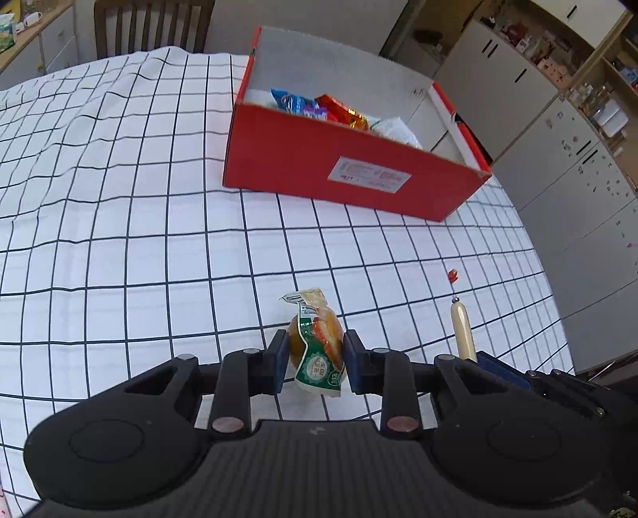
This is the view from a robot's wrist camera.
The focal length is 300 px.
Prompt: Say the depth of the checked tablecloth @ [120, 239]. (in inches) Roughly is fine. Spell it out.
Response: nine inches

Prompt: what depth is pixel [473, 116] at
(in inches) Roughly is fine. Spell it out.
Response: seventy-three inches

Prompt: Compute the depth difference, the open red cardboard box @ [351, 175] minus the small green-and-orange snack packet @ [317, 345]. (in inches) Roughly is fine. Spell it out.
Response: five inches

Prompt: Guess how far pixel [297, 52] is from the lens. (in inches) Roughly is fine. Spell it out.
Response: thirteen inches

